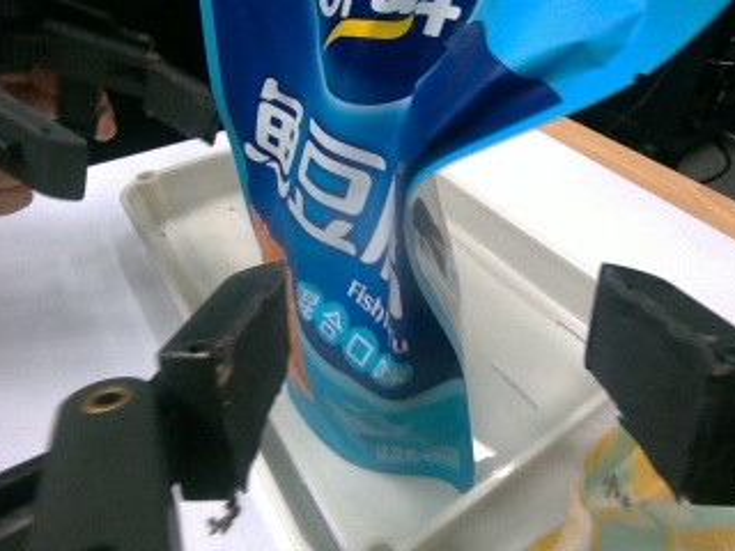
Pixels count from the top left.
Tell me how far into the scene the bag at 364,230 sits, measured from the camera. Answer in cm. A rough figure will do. I'd say 16 centimetres.
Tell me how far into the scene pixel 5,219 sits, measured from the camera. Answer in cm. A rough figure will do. I'd say 41 centimetres.
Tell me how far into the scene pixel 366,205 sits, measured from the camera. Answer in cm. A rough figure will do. I'd say 15 centimetres.
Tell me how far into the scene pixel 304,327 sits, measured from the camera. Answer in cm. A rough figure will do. I'd say 19 centimetres.
